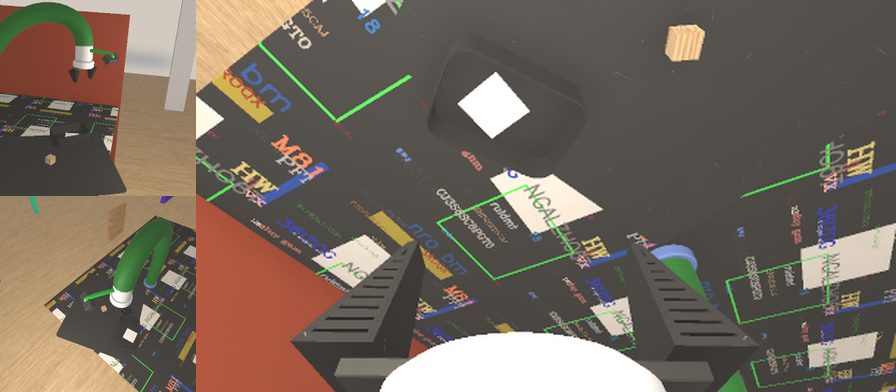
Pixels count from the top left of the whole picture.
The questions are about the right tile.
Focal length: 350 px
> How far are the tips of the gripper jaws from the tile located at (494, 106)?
31.8 centimeters
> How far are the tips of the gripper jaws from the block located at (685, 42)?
32.8 centimeters
